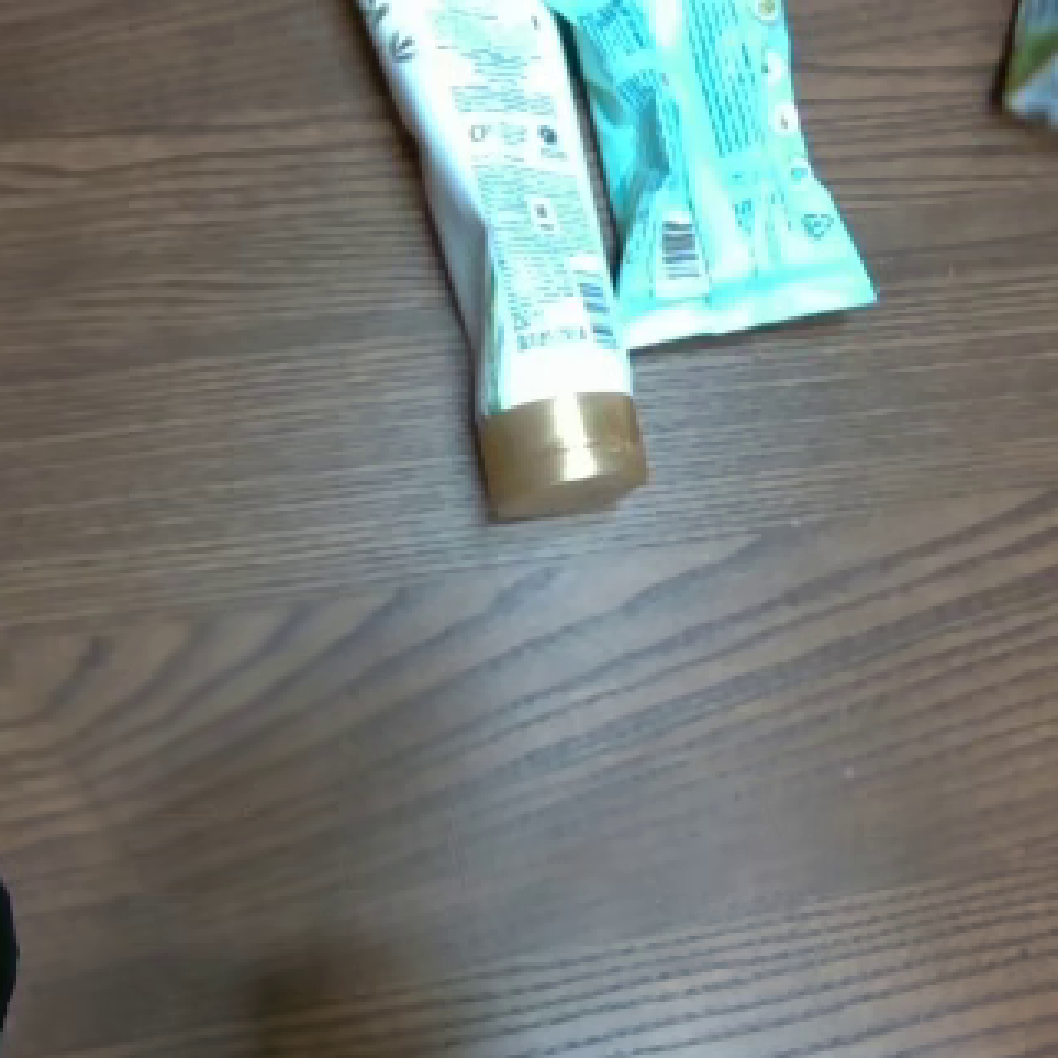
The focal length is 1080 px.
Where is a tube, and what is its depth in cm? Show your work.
Pixel: (459, 21)
Edges: (438, 232), (592, 197)
Size in pixels = sqrt((592 - 438)^2 + (232 - 197)^2) = 158 px
Physical size ≈ 4.9 cm
Depth = focal length * physical size / size in pixels = 1080 * 4.9 / 158 = 33.5 cm
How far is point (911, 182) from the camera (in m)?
0.375
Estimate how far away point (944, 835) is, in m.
0.352
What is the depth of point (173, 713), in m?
0.330
